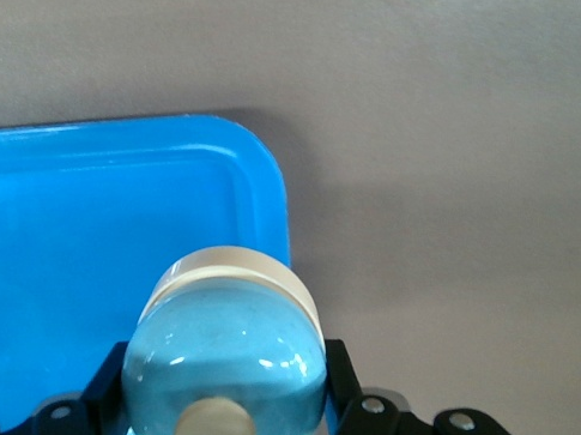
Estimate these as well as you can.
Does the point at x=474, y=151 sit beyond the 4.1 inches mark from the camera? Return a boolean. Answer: true
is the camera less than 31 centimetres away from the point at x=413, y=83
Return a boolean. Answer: true
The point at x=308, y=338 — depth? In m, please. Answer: roughly 0.128 metres
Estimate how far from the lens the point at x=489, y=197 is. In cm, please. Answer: roughly 23.5 centimetres
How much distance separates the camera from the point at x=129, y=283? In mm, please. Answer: roughly 244 millimetres
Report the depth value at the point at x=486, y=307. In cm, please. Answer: roughly 25.4 centimetres
